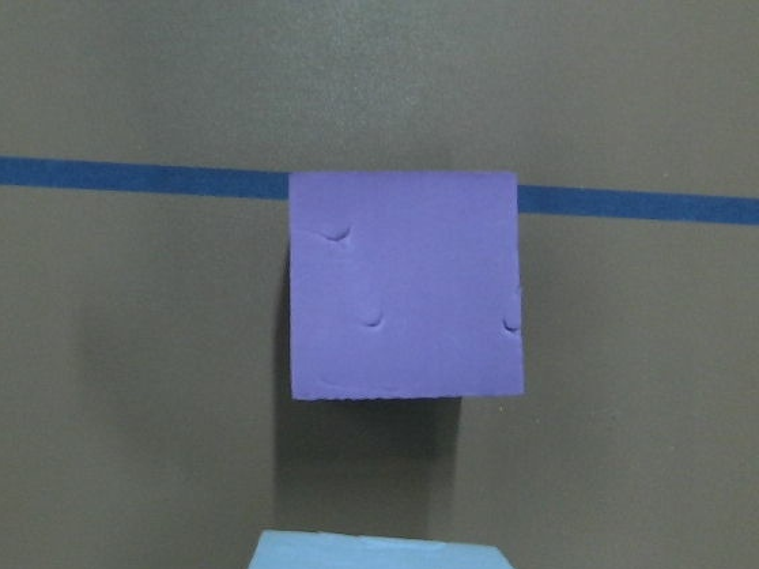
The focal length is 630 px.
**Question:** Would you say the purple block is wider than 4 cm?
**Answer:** Yes

